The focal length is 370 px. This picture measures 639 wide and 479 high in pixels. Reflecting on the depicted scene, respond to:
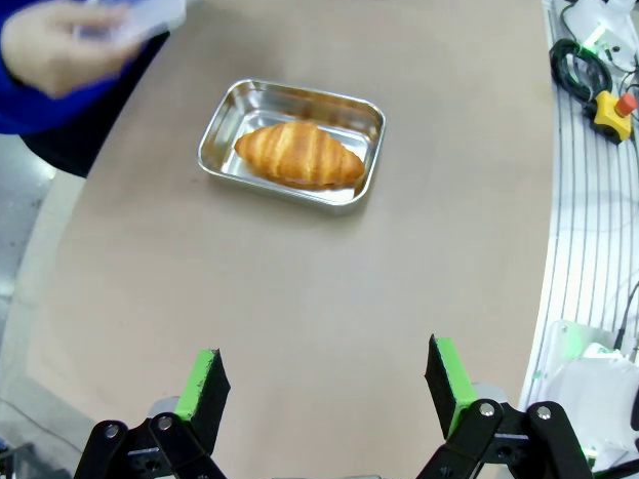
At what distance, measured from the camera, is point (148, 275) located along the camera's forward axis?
40.0 cm

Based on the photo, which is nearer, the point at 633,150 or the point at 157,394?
the point at 157,394

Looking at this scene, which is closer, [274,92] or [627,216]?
[274,92]

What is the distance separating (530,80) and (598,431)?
523 millimetres

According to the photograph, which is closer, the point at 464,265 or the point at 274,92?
the point at 464,265

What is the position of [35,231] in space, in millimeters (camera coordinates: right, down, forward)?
(-1385, -45, 1450)

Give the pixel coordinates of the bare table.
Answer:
[298,301]

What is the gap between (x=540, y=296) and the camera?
0.375 metres

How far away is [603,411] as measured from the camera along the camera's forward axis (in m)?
0.377

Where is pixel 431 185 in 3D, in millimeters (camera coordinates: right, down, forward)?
(129, -63, 416)

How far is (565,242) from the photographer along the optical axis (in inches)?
20.90

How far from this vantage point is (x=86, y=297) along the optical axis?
0.396 m

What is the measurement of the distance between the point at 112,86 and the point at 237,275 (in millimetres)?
354

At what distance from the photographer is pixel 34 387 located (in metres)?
1.269

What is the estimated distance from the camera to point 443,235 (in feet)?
1.310

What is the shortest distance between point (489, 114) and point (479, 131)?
0.036 m

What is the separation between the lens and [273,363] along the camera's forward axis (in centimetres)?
36.8

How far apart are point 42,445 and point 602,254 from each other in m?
2.129
